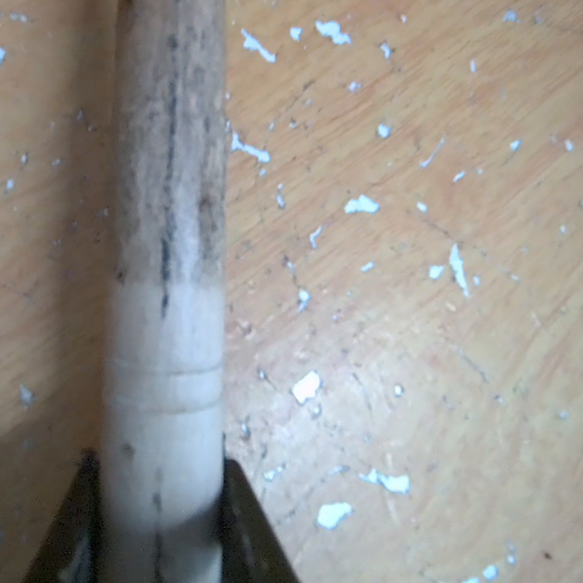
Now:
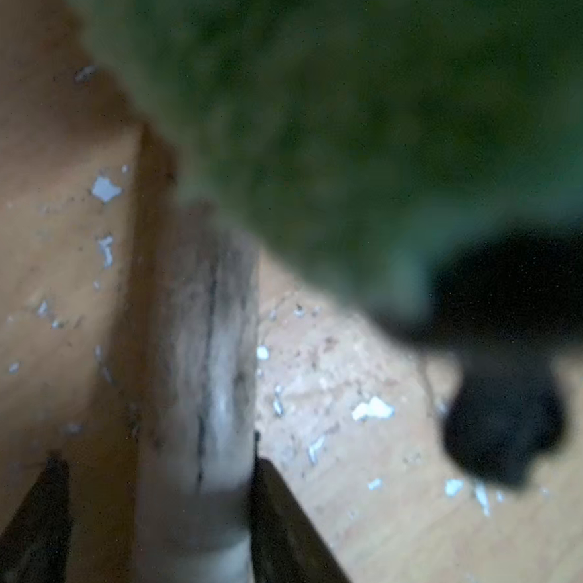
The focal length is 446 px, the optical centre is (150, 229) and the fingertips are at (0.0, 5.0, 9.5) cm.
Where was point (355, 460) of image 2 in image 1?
[349, 246]
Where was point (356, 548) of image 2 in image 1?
[356, 321]
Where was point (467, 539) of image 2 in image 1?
[452, 317]
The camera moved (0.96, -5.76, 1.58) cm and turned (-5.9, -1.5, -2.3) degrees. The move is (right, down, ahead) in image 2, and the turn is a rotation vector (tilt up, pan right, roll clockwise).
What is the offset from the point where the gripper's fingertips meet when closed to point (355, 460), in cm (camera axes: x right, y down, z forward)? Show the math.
In image 1: (349, 246)
Lens distortion: small
Without the rotation = (349, 246) rotated by (5.9, 1.5, 2.3) degrees = (363, 208)
Parallax in y = 208 − 460 = -252 px
Pixels from centre = 208 − 229 = -21 px
Depth = (focal length × move down − pixels from centre × move ahead) / parallax = (446 × (-5.76) − (-21) × 1.58) / (-252) = (-2568.96 − (-33.18)) / (-252) = -2535.78 / (-252) = 10.1 cm
Right of the camera ≈ 4.6 cm
Down from the camera ≈ 4.9 cm
From the fingertips = (right, down, depth) − fingertips = (4.6, 4.9, 10.1) − (0.0, 5.0, 9.5) = (4.6, -0.1, 0.6) cm
Would the fingertips close on that exact spot? maybe
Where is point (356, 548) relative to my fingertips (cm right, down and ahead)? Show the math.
In image 1: (356, 321)
Lens distortion: small
Without the rotation = (356, 321) rotated by (5.9, 1.5, 2.3) degrees = (364, 283)
Parallax in y = 283 − 548 = -265 px
Pixels from centre = 283 − 229 = 54 px
Depth = (focal length × move down − pixels from centre × move ahead) / parallax = (446 × (-5.76) − 54 × 1.58) / (-265) = (-2568.96 − 85.32) / (-265) = -2654.28 / (-265) = 10.0 cm
Right of the camera ≈ 4.6 cm
Down from the camera ≈ 6.7 cm
From the fingertips = (right, down, depth) − fingertips = (4.6, 6.7, 10.0) − (0.0, 5.0, 9.5) = (4.6, 1.7, 0.5) cm
Would the fingertips close on that exact spot? maybe
